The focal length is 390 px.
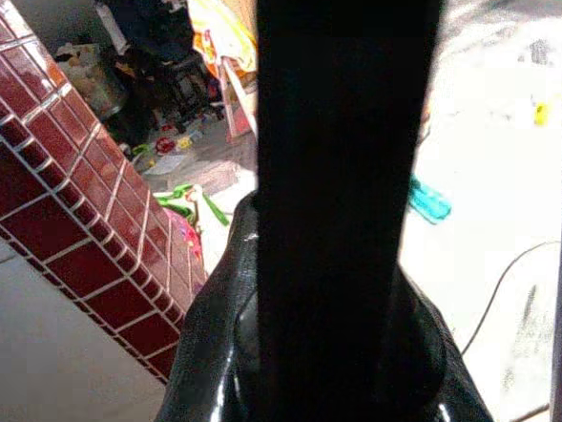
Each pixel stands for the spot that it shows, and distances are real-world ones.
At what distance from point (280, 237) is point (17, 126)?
0.303 meters

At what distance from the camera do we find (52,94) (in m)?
0.355

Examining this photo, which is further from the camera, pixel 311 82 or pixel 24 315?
pixel 24 315

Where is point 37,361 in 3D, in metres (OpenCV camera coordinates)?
(-0.245, 0.151, 0.391)

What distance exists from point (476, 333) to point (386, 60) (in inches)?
37.90

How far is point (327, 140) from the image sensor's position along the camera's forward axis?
0.044 metres

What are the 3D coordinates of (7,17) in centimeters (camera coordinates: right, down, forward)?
(-24.3, -17.2, 33.9)

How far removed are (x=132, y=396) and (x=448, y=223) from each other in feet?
3.077

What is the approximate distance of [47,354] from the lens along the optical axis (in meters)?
0.388

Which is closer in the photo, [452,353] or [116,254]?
[452,353]

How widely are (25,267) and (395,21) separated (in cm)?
37.9

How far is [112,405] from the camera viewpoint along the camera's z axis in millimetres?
449

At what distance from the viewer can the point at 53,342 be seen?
381 mm

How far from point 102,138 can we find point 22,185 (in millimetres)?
147

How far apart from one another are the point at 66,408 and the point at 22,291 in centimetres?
17.7

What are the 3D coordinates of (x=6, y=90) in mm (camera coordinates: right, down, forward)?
(-204, -90, 284)

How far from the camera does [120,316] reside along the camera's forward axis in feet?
1.223

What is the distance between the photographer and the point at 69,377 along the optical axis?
0.411 metres

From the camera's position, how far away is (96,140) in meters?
0.402

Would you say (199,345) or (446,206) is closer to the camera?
(199,345)

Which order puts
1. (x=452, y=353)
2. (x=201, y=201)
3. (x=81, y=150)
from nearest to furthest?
(x=452, y=353), (x=81, y=150), (x=201, y=201)

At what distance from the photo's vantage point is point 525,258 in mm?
939

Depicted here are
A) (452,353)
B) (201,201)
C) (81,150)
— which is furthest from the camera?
(201,201)
